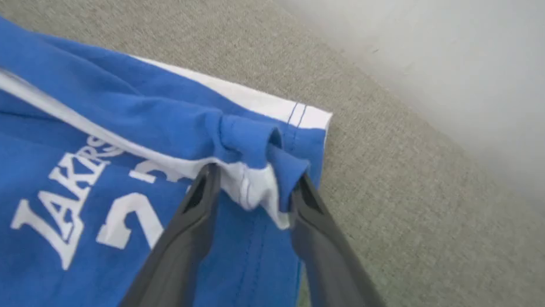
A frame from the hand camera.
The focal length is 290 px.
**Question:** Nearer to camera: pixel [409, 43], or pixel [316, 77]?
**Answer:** pixel [316, 77]

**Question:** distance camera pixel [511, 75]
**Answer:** 22.5cm

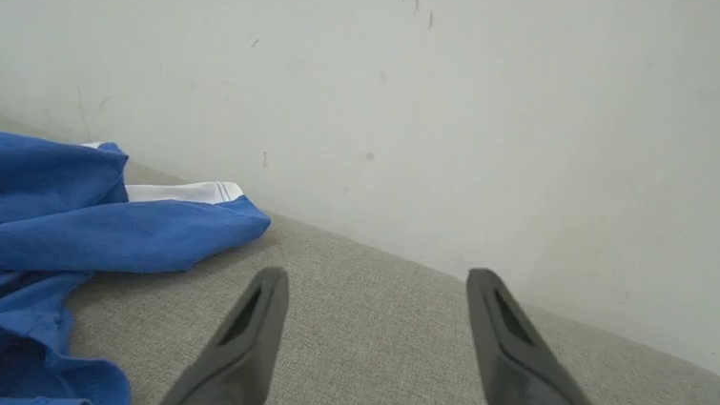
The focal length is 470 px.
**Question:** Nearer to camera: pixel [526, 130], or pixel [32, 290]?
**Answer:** pixel [32, 290]

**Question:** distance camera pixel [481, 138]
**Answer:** 46.5cm

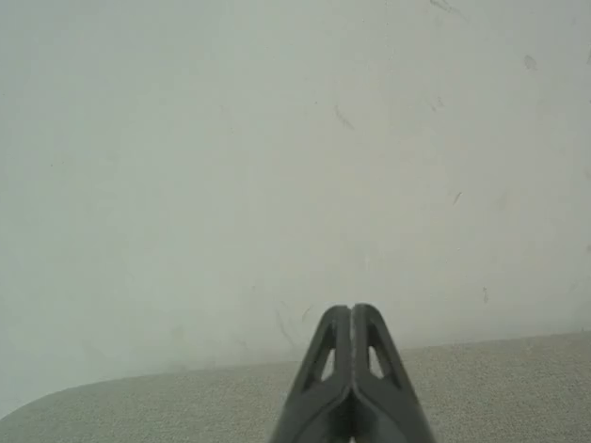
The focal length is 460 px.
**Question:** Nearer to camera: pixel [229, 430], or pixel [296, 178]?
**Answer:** pixel [229, 430]

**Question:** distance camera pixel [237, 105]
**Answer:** 47.7cm

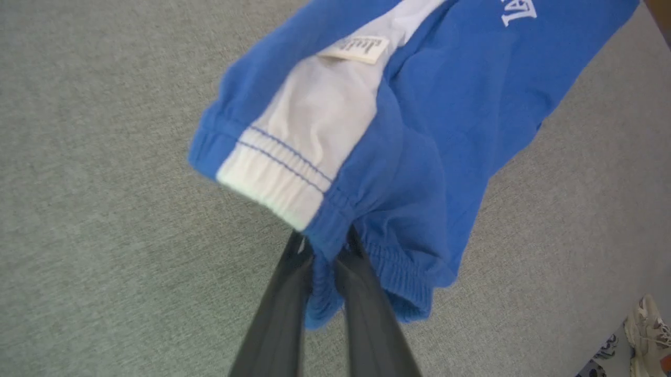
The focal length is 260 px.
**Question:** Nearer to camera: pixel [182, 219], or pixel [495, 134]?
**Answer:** pixel [182, 219]

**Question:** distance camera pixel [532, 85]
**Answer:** 18.7cm

